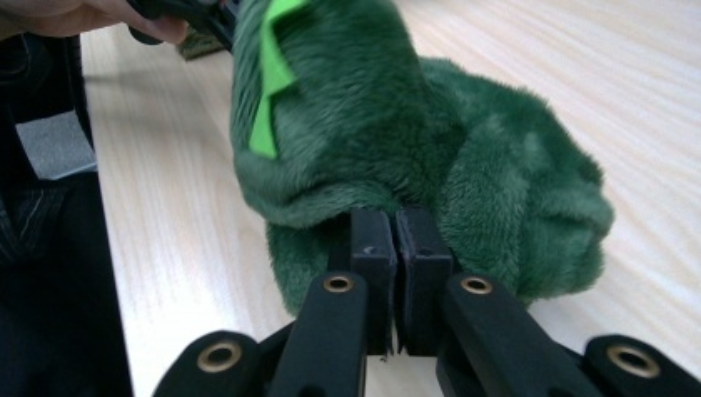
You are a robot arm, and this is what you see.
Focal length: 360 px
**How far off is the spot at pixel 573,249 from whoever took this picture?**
0.095 metres.

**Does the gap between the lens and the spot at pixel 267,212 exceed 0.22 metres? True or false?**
False.

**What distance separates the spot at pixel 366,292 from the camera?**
0.065 metres.

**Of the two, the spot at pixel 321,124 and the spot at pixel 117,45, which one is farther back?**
The spot at pixel 117,45.

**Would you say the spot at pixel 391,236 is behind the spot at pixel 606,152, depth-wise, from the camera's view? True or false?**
False.

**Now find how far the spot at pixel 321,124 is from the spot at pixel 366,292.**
0.050 metres.

